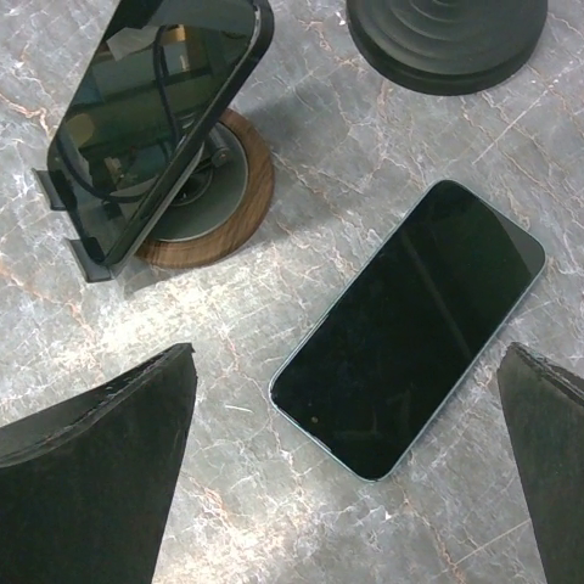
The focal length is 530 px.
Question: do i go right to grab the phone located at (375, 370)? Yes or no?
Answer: Yes

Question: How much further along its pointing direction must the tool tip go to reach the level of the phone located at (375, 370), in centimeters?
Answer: Approximately 4.9 centimeters

